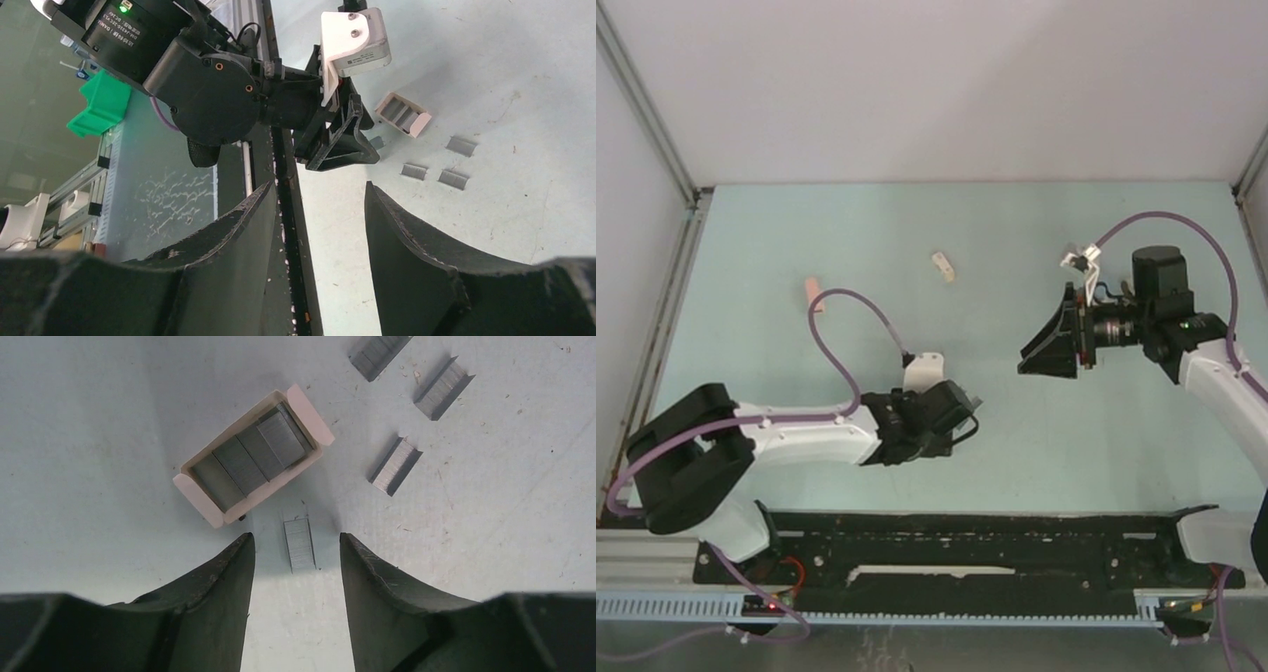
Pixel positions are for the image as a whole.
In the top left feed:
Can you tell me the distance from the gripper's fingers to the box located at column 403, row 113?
Roughly 252 mm.
